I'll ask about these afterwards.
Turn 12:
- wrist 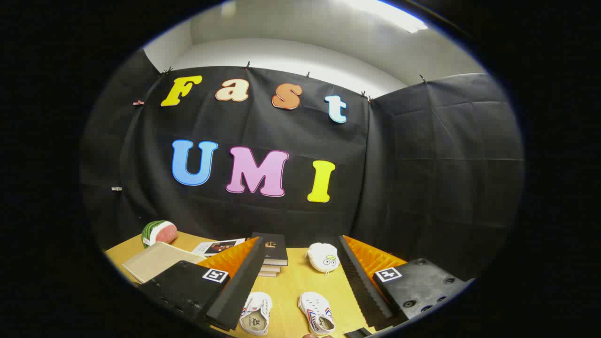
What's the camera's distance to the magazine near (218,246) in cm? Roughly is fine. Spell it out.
fifty-two centimetres
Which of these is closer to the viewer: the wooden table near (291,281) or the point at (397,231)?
the wooden table near (291,281)
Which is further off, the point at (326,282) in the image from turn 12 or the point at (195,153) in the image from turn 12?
the point at (195,153) in the image from turn 12
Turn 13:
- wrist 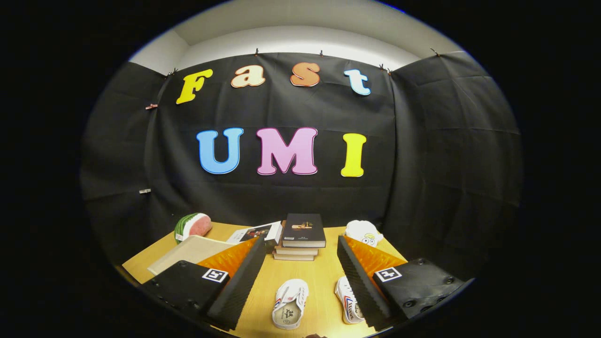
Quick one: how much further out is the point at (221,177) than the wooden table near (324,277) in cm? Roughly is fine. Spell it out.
forty-four centimetres
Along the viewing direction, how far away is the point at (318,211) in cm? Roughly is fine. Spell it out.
ninety-five centimetres
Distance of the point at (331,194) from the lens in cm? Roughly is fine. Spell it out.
ninety-five centimetres
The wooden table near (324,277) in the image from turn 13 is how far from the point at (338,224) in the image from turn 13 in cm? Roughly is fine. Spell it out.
fifty-nine centimetres
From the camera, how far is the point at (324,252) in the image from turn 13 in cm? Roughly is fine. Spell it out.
fifty-seven centimetres
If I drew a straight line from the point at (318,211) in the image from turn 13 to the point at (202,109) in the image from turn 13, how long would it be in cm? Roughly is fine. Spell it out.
one hundred ten centimetres
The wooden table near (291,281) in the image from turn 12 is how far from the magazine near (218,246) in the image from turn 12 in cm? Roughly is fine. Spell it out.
thirty-five centimetres
